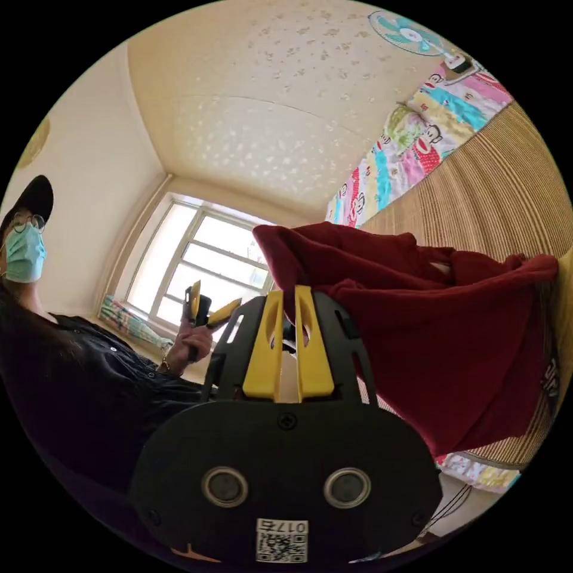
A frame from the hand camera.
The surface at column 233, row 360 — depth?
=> Looks like 0.071 metres.
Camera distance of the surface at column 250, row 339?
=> Around 0.080 metres.
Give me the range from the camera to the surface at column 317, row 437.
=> It's 0.040 metres away.
